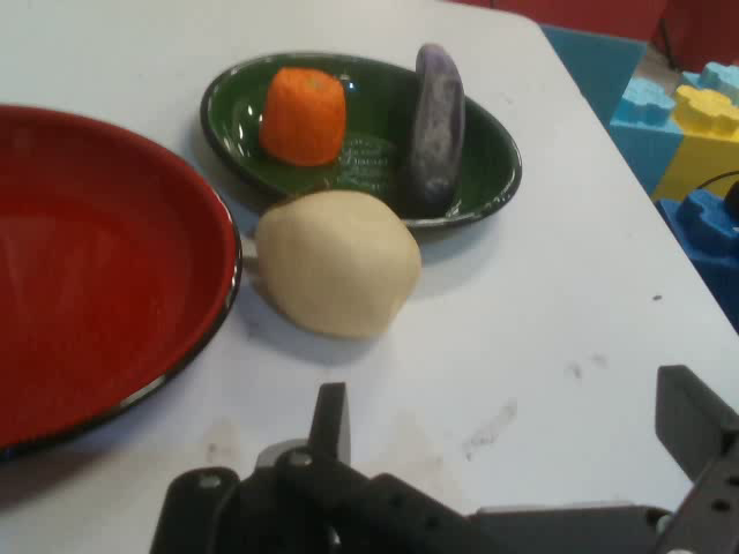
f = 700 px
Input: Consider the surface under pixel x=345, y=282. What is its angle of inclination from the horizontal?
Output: 69 degrees
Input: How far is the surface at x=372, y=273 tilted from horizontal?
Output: 52 degrees
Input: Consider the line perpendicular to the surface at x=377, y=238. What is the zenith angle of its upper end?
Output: 23 degrees
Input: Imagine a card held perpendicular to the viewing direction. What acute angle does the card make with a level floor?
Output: 50 degrees
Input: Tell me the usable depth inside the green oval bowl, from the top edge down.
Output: 0.033 m
